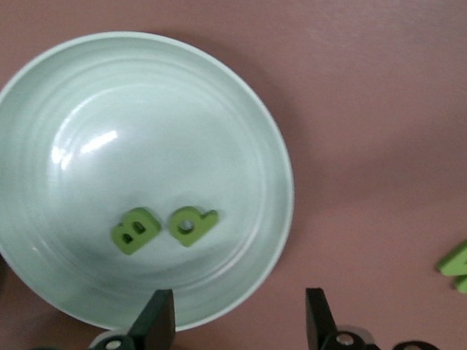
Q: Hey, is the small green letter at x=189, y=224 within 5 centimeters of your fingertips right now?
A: no
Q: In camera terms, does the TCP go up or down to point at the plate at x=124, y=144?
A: up
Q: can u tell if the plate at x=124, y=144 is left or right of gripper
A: left
